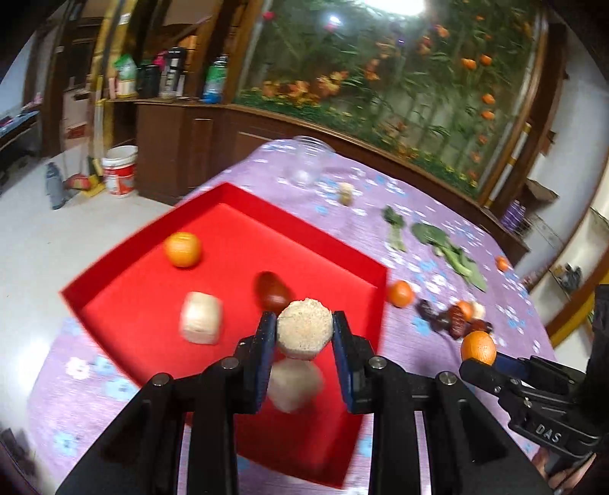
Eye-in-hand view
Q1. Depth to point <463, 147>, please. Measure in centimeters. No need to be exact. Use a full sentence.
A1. The camera sees point <463, 147> at a depth of 115 cm.

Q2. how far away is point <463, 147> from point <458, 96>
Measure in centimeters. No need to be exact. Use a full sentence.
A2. The straight-line distance between point <458, 96> and point <463, 147> is 35 cm.

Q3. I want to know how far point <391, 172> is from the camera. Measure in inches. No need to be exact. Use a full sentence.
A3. The range from the camera to point <391, 172> is 50 in.

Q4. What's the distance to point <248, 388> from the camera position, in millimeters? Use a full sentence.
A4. In camera coordinates, point <248, 388> has a depth of 66 mm.

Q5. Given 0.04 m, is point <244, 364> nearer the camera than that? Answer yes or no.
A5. No

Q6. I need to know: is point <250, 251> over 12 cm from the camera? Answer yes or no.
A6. Yes

